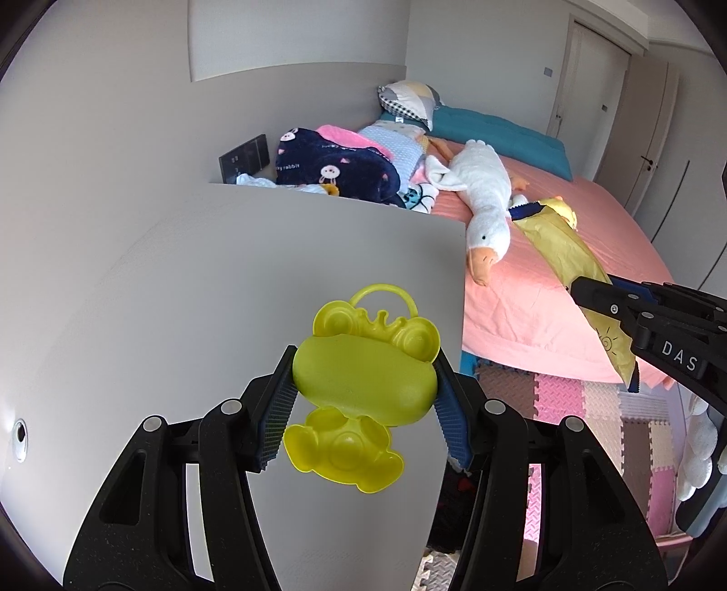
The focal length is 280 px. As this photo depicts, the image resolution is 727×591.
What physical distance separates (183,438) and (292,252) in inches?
11.39

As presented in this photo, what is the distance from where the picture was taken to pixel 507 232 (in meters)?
0.764

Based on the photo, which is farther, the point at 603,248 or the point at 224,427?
the point at 603,248

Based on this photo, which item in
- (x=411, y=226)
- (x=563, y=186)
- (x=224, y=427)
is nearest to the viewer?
(x=224, y=427)

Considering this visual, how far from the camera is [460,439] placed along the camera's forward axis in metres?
0.071

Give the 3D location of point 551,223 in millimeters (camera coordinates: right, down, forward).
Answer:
(120, -43, 149)

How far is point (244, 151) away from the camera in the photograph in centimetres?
54.9

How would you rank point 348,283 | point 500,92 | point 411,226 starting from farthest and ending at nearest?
point 500,92 → point 411,226 → point 348,283

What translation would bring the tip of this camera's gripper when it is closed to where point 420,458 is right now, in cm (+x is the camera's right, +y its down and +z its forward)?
(4.2, 9.5, 5.3)

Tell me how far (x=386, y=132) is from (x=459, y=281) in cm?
96.1

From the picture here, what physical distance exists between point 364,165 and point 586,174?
4.291m

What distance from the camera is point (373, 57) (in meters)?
1.191

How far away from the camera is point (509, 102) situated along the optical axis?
2.081m

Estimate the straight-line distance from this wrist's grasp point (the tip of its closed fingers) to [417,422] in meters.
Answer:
0.111

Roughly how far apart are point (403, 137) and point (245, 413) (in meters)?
1.185

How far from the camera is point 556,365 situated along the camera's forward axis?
929 millimetres

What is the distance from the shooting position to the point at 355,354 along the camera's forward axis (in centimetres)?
9.8

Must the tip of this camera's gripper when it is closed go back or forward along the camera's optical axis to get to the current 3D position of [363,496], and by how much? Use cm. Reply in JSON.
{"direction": "forward", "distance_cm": 3.2}

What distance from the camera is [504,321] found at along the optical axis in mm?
866

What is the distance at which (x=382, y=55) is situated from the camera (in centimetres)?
132.8

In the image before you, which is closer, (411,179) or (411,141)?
(411,179)

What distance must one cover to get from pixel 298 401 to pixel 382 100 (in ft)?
5.917

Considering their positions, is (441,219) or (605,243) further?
(605,243)

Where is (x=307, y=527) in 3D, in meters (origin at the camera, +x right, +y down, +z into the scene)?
(-0.041, 0.167, 0.142)

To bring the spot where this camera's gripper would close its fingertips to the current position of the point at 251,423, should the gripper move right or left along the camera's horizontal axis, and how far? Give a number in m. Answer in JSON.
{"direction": "left", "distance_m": 0.034}

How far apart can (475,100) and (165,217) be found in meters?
2.903

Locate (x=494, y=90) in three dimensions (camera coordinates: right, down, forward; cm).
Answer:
(127.6, -197.4, 204.1)
